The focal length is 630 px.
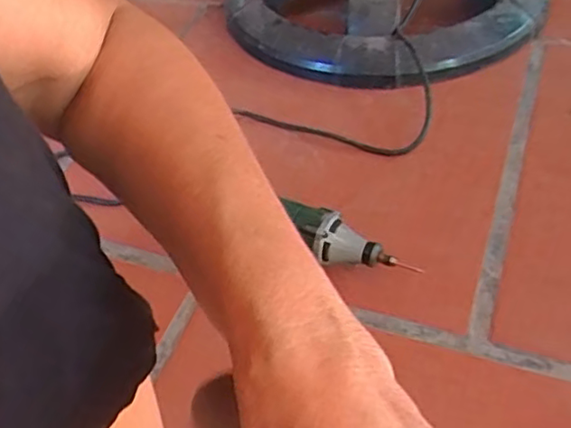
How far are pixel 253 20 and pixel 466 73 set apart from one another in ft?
1.04

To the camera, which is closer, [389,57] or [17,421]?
[17,421]

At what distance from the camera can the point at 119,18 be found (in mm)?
276

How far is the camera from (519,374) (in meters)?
0.52

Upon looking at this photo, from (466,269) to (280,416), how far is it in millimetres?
487

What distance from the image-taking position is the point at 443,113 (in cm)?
76.0

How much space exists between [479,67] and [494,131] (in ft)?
0.36

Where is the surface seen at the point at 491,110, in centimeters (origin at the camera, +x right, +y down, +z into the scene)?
(25.0, -12.6, 77.1)

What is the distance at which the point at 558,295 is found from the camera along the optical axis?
1.916 feet

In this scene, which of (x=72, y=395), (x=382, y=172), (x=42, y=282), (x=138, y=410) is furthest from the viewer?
(x=382, y=172)

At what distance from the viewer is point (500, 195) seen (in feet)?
2.19

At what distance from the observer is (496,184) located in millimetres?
689

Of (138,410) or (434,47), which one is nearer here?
(138,410)

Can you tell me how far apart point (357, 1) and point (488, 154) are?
0.29 meters

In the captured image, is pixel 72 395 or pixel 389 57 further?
pixel 389 57

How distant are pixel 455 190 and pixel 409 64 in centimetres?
20.1

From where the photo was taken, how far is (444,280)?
59.4 cm

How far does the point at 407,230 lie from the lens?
26.04 inches

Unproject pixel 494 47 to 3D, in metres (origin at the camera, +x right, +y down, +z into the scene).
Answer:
(0.274, -0.218, 0.828)

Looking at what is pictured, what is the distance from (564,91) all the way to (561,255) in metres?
0.26

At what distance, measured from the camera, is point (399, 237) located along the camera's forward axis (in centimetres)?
65.7

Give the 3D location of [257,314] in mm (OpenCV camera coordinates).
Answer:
(-7, 27, 168)

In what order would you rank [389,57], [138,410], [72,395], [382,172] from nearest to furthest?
1. [72,395]
2. [138,410]
3. [382,172]
4. [389,57]
